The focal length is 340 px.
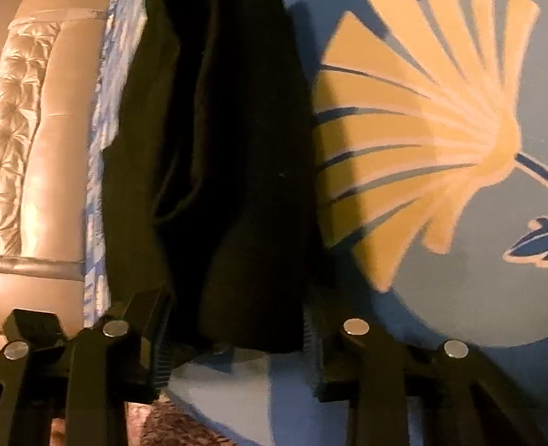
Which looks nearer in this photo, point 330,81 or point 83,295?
point 330,81

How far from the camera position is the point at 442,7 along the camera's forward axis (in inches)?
3.40

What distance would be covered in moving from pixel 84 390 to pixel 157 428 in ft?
1.28

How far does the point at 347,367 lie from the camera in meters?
0.08

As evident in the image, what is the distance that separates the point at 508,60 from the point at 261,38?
9.3cm

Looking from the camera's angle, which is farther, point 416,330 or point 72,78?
point 72,78

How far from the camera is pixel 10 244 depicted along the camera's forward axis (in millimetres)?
971

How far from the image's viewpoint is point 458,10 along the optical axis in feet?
0.27

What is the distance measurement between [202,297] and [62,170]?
1289 mm

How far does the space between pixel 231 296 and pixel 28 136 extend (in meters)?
1.46

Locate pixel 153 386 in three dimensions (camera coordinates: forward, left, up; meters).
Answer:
(0.070, 0.027, -0.040)

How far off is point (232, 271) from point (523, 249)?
8.6cm

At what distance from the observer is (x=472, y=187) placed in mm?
86

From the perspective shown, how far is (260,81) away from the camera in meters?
0.12

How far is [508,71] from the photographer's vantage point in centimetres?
7.2

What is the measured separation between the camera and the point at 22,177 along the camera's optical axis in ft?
3.46

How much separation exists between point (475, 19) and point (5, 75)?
178.9 centimetres

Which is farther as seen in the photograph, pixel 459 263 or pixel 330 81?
pixel 330 81

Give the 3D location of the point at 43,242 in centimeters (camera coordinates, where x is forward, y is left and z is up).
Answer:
(101.5, 82.2, -9.4)

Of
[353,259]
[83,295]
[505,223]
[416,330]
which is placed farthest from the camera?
[83,295]

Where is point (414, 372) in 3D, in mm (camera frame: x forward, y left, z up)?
(74, -36, -38)

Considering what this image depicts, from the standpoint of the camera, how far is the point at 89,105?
121.4 cm

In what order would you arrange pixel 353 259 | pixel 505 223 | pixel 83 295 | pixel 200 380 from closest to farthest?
pixel 505 223 < pixel 353 259 < pixel 200 380 < pixel 83 295
